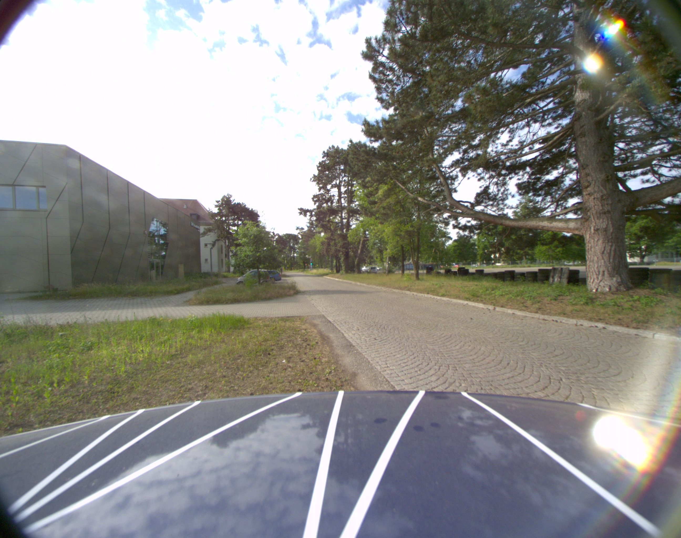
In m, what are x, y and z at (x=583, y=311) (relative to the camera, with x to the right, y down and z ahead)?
(6.56, 1.08, 6.49)

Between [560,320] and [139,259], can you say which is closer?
[560,320]

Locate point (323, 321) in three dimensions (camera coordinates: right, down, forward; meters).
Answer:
(-0.56, 1.56, 7.49)

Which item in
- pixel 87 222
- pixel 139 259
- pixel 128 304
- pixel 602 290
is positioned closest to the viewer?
pixel 602 290

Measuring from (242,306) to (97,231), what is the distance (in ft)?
56.9

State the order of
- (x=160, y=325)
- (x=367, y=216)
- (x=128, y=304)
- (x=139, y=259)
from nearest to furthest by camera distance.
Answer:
(x=160, y=325) → (x=128, y=304) → (x=367, y=216) → (x=139, y=259)

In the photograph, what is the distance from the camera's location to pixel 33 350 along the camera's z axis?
15.3 ft

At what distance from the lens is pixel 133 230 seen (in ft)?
76.2

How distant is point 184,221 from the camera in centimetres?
3588

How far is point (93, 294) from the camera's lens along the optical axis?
13.6 m

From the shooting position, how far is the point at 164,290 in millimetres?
14641

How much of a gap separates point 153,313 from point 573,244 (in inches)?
813

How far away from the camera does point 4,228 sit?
15.5 meters

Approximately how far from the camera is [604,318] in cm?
591

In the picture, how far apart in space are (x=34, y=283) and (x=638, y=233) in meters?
34.0

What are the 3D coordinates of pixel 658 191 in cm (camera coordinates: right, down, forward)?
(936, -236, 707)

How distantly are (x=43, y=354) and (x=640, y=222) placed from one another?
20994mm

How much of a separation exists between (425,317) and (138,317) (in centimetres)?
978

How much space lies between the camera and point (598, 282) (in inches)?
299

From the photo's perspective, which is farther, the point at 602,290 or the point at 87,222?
the point at 87,222

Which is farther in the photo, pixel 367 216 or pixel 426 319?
pixel 367 216

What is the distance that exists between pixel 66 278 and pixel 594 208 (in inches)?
1114

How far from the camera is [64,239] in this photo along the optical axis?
16.3 metres
